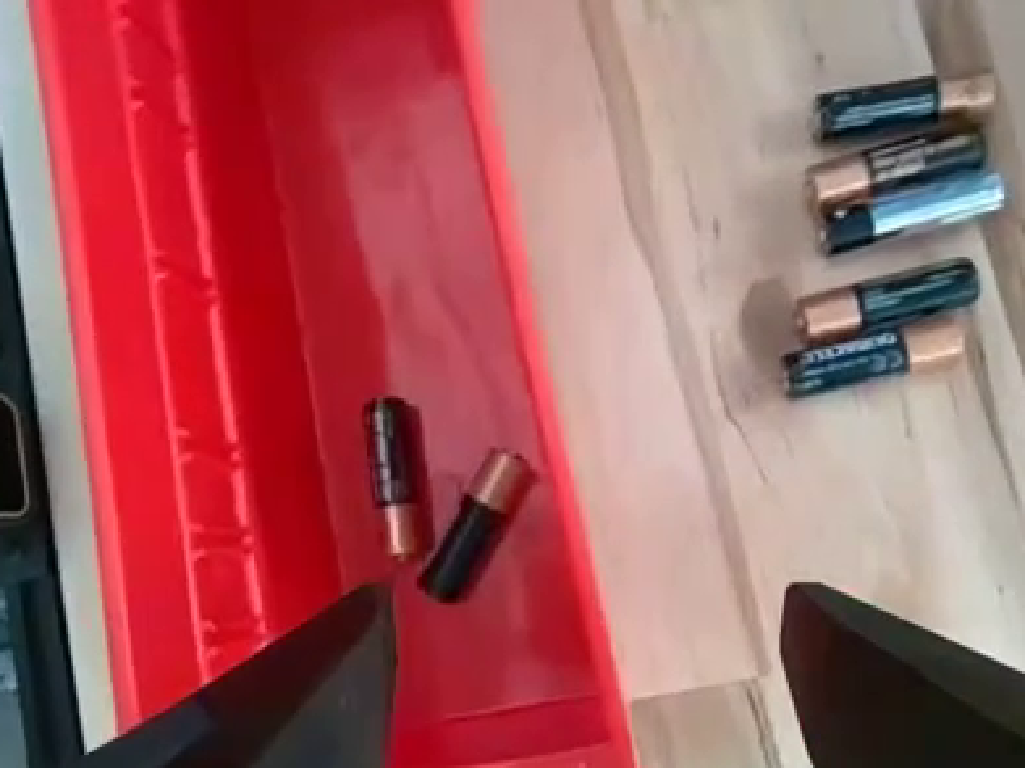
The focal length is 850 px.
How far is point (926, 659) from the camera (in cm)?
8.2
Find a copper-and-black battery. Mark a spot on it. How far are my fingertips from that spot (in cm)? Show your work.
Where the fingertips would meet: at (606, 616), depth ≈ 10.9 cm
Copper-and-black battery: at (900, 300), depth ≈ 24.0 cm
Ahead = object depth - fingertip depth = 24.0 - 10.9 = 13.1 cm
Right of the fingertips ≈ 9.6 cm
Down from the fingertips ≈ -6.7 cm
Straight-line distance = √(ahead² + right² + down²) = √(13.1² + 9.6² + (-6.7)²) = 17.6 cm
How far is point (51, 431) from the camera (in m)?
0.297
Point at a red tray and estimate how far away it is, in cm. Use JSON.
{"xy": [300, 284], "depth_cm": 28.5}
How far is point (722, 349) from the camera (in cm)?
25.9
